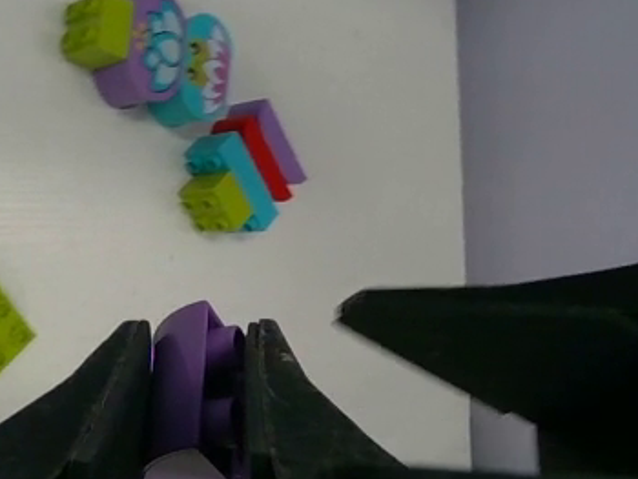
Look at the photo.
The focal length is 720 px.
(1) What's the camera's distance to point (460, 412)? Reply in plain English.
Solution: About 729 millimeters.
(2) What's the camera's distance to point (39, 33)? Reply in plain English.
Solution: About 353 millimeters.
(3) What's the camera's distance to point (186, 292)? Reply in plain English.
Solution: About 433 millimeters.
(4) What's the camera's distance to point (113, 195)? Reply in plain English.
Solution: About 390 millimeters.
